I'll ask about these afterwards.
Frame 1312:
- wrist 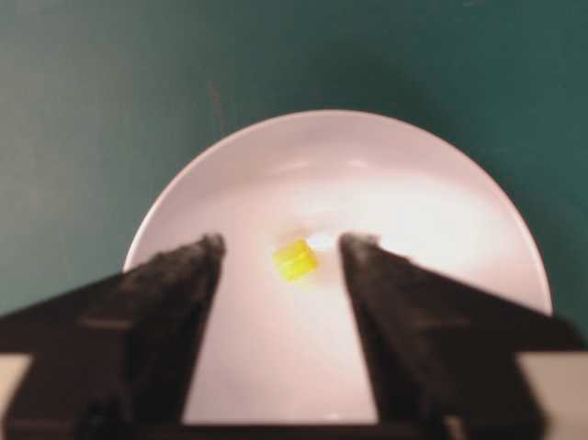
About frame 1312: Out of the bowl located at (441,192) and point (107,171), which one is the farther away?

point (107,171)

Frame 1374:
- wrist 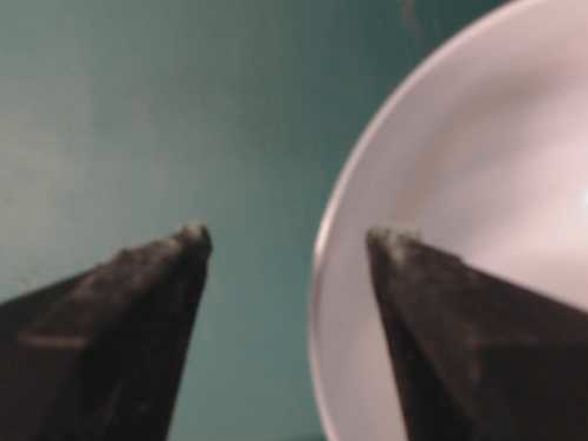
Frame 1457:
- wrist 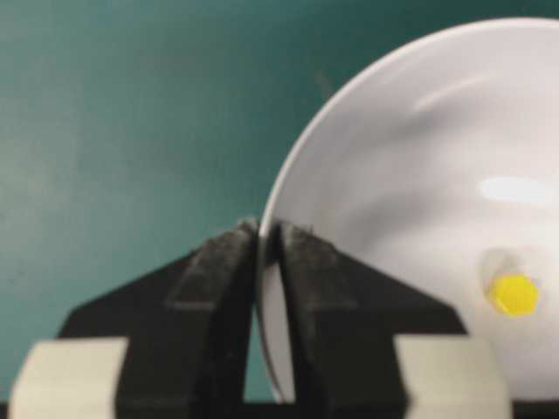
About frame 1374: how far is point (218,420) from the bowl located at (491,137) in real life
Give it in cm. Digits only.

12.4

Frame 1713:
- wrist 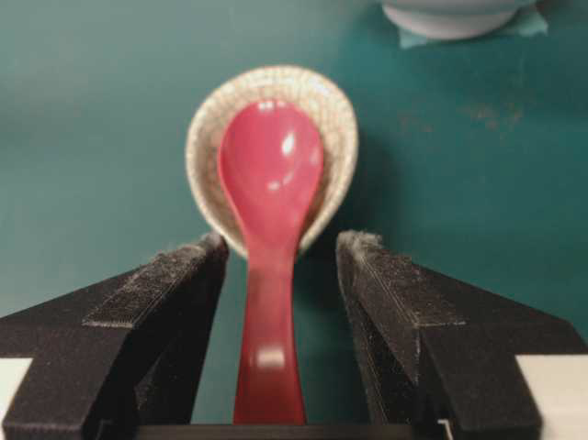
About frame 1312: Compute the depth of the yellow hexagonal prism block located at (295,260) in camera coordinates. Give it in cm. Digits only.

26.1

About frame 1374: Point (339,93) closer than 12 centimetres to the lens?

no

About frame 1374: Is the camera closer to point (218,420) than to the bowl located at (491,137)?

no

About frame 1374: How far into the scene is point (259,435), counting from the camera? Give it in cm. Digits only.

24.7

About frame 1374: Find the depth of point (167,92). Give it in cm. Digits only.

25.7

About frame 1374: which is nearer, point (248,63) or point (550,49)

point (550,49)

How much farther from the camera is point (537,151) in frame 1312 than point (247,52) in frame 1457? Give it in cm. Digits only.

3.8

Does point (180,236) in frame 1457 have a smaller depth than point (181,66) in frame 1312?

yes

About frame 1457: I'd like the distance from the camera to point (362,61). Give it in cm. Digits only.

23.6

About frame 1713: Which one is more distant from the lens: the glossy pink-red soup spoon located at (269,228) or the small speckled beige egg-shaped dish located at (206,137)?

small speckled beige egg-shaped dish

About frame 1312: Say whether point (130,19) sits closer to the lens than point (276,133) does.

no

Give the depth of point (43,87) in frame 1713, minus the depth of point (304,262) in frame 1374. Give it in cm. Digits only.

5.3

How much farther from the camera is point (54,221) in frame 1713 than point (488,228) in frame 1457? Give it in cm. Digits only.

4.8

